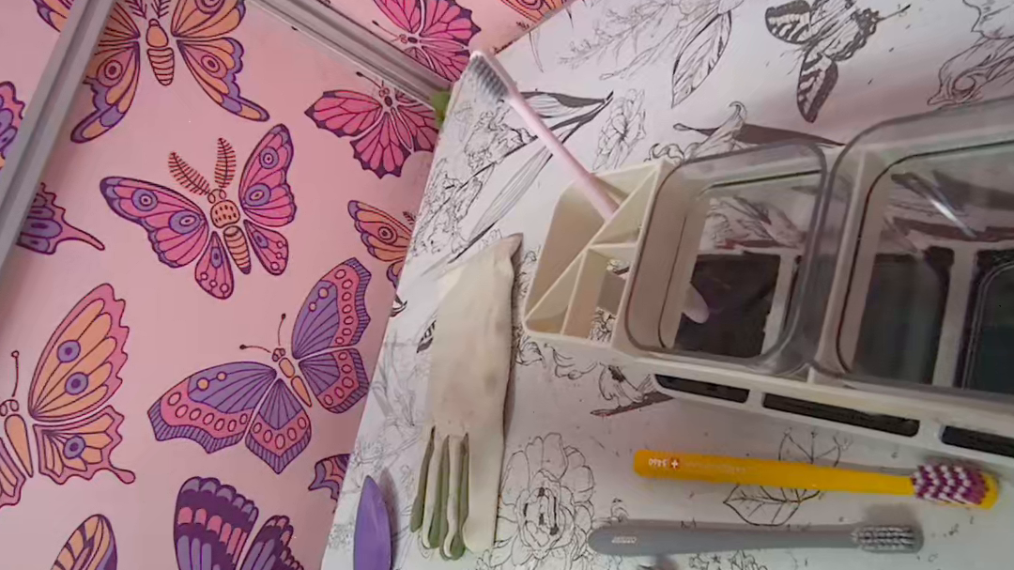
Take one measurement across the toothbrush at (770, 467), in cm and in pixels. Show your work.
Real span ≈ 17.1 cm
Endpoints: (636, 455), (999, 489)
Apparent span = √((999 − 636)² + (489 − 455)²) = 365 px
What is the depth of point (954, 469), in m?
0.234
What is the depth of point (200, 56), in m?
0.735
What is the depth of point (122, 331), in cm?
67.8
